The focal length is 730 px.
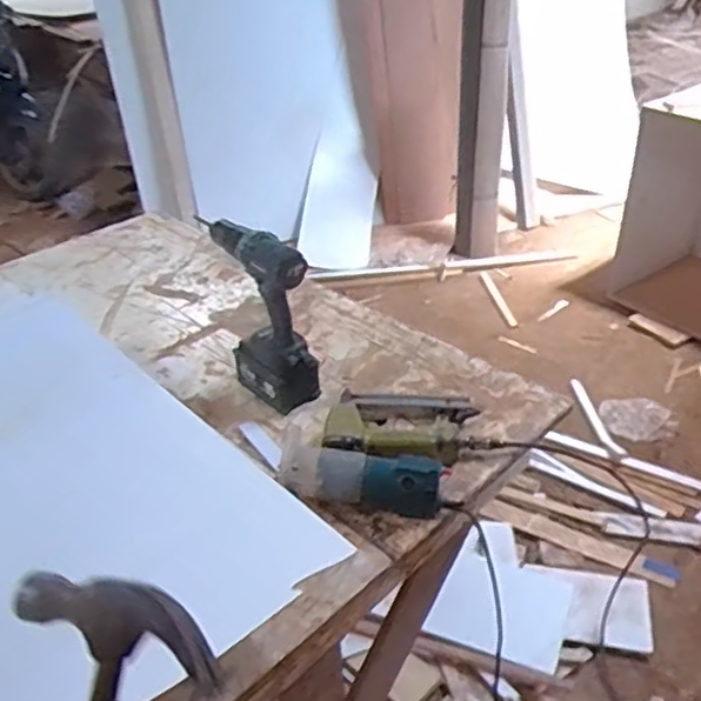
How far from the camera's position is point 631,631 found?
1671mm

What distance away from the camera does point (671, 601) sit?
1751 mm

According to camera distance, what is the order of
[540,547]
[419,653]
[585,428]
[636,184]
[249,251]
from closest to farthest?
[249,251]
[419,653]
[540,547]
[585,428]
[636,184]

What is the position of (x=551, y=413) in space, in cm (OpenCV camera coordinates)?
(31.9, 10.0, 116.6)

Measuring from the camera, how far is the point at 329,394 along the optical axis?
47.36 inches

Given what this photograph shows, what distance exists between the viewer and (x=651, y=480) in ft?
6.908

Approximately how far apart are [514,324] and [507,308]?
0.361ft

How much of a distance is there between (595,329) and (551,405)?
1.699 m

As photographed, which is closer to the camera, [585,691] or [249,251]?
[249,251]

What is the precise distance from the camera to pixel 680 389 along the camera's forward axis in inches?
96.64

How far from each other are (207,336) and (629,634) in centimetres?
116.2

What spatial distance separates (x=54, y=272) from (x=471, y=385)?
0.847m

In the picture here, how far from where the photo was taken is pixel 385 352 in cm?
130.1

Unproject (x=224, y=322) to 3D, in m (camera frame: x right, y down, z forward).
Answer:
(-0.243, -0.053, 1.404)

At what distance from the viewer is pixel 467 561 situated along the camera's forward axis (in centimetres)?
154.2

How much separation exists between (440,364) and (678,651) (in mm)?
964

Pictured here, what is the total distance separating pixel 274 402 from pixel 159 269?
0.537 metres

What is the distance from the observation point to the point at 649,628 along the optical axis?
168.7cm

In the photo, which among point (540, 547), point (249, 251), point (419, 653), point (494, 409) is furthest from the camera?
point (540, 547)

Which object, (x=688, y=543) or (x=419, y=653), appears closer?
(x=419, y=653)

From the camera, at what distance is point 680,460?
2179mm

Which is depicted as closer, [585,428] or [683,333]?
[585,428]

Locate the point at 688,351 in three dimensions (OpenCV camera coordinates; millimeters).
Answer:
(1206, 2, 2611)
